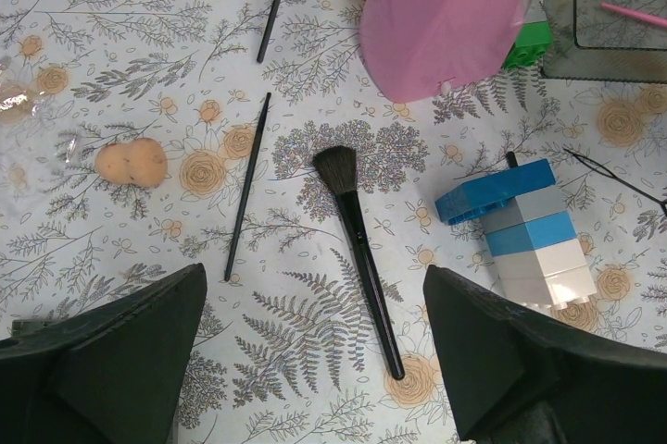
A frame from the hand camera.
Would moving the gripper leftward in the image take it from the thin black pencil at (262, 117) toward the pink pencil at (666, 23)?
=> no
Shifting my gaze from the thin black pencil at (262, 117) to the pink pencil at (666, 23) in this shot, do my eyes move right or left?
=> right
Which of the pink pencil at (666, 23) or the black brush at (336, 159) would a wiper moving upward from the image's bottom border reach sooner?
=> the black brush
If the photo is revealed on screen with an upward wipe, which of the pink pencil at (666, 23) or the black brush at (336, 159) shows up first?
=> the black brush
